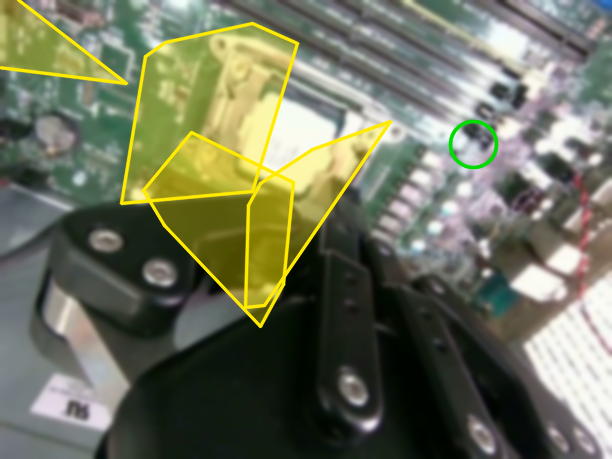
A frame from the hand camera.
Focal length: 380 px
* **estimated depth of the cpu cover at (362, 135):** 184 mm
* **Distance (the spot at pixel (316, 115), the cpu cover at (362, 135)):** 24 mm
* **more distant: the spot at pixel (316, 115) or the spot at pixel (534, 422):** the spot at pixel (316, 115)
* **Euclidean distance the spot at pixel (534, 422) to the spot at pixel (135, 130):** 206 mm
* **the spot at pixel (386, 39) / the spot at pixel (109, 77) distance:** 135 mm
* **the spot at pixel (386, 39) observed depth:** 167 mm
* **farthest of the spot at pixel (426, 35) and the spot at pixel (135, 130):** the spot at pixel (135, 130)
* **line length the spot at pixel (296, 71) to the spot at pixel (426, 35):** 59 mm
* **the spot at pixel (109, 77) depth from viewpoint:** 187 mm
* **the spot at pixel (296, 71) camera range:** 176 mm
